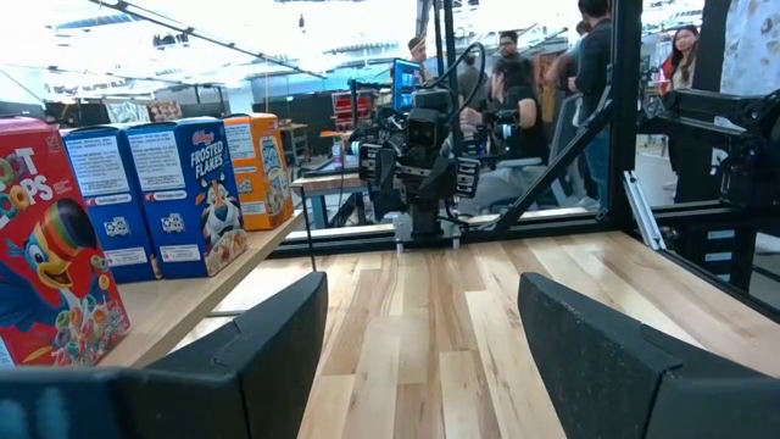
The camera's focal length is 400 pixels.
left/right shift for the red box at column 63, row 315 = 17 cm to the left.
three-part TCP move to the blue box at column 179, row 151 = 17 cm to the left / 1 cm up / 19 cm forward.
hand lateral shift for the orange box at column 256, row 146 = 14 cm to the left.
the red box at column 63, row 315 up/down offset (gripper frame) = 5 cm down.
